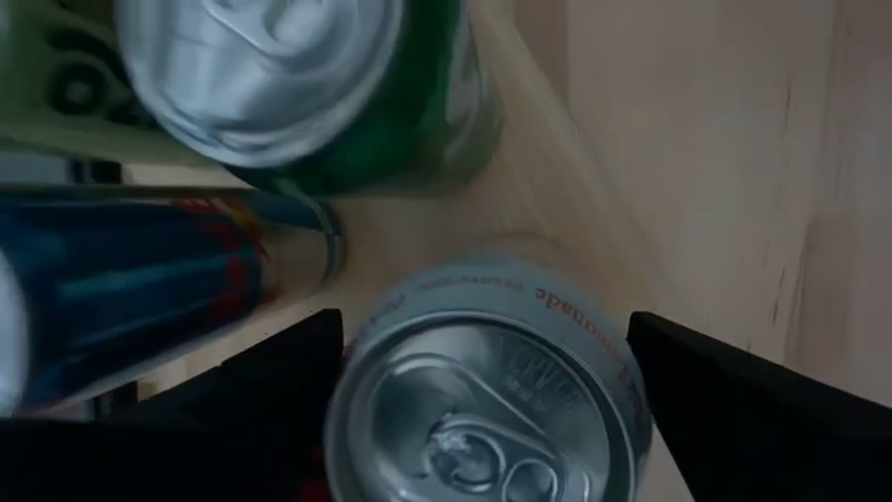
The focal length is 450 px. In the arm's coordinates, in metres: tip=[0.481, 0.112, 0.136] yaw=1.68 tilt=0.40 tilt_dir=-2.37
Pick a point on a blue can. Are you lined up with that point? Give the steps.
Blue can: pixel (140, 292)
Where the gripper would land: (490, 333)
Offset right in the picture ≈ -0.077 m
Offset up in the picture ≈ 0.010 m
Picture right, in the arm's axes = (cos(yaw), sin(yaw)) = (cos(1.68), sin(1.68)) = (-0.109, 0.994)
Picture up, in the arm's axes = (-sin(yaw), cos(yaw)) = (-0.994, -0.109)
Move = offset right * picture right + offset up * picture up = -0.077 * (-0.109, 0.994) + 0.010 * (-0.994, -0.109) = (-0.002, -0.078) m
Goal = tip + move = (0.481, 0.112) + (-0.002, -0.078) = (0.479, 0.034) m
Length of the move = sqrt((-0.002)^2 + (-0.078)^2) = 0.078 m
Lined up (within 0.02 m)? 0.078 >= 0.02, so no
